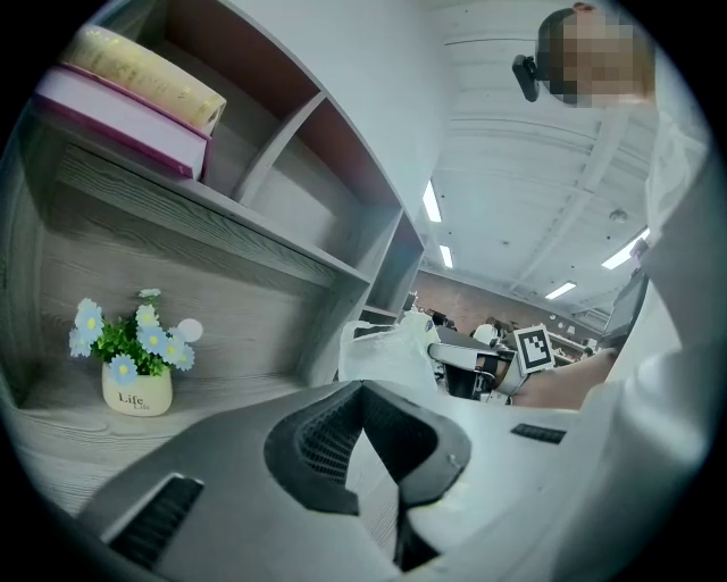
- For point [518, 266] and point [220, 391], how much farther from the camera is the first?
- Compared with point [220, 391], point [518, 266] is farther from the lens by 282.2 centimeters.
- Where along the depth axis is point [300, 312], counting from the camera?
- The depth of point [300, 312] is 43.8 centimeters.
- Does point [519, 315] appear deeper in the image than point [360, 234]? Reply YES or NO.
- YES
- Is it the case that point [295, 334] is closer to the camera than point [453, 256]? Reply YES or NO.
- YES
